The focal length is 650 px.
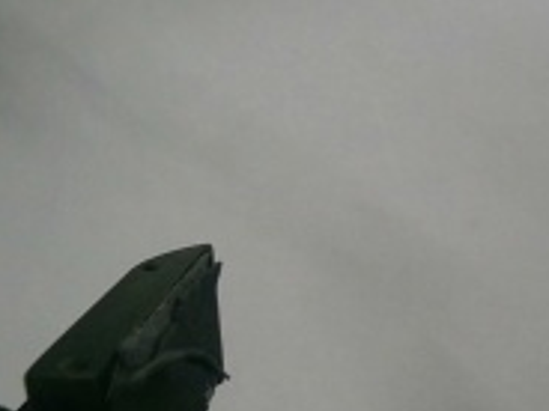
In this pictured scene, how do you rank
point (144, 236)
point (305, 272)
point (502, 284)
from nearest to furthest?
point (502, 284), point (305, 272), point (144, 236)

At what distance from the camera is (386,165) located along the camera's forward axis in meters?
0.206

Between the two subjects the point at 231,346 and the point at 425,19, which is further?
the point at 425,19

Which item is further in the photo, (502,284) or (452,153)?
(452,153)

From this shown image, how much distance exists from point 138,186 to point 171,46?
0.064 meters

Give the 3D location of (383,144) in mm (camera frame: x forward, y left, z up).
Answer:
(211, -36, 20)

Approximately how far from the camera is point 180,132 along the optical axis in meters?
0.241

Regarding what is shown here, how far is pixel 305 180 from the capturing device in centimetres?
21.3

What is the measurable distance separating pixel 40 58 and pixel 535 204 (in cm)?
20.5

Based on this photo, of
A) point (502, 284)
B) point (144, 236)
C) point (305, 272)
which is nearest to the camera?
point (502, 284)

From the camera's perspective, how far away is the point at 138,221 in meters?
0.226

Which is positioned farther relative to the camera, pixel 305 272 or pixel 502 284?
pixel 305 272

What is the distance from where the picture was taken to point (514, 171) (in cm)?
19.1

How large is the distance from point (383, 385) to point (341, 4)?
0.488ft

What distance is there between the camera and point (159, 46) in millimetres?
268

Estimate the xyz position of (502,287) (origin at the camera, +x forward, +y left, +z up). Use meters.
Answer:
(0.173, -0.064, -0.023)

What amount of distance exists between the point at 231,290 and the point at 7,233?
0.088 metres

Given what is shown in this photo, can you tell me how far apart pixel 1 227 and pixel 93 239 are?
3.7cm

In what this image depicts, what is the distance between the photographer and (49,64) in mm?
282

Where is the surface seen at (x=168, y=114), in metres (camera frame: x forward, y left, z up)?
(0.248, 0.037, 0.032)

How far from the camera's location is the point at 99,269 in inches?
8.67

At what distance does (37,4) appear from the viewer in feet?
0.998

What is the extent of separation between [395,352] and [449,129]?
0.077 metres
